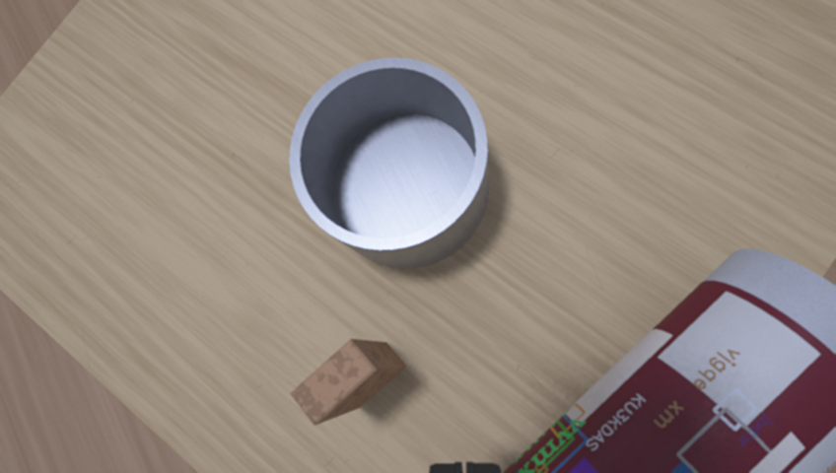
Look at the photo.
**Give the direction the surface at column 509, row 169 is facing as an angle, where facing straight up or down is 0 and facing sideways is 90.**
Approximately 0°.

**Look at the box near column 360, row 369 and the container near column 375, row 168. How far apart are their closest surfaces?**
Approximately 1.2 in.

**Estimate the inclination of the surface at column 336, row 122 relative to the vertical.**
Approximately 0°.

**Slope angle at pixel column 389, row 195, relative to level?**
Approximately 0°.

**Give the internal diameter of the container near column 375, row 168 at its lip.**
Approximately 2.4 in.

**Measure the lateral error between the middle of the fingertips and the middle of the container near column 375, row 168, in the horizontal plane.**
Approximately 3.9 in.

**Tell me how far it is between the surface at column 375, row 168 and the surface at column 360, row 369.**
Approximately 3.8 in.

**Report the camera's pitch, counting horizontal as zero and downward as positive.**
Approximately 76°.

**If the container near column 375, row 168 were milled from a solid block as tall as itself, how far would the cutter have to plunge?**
Approximately 1.6 in.

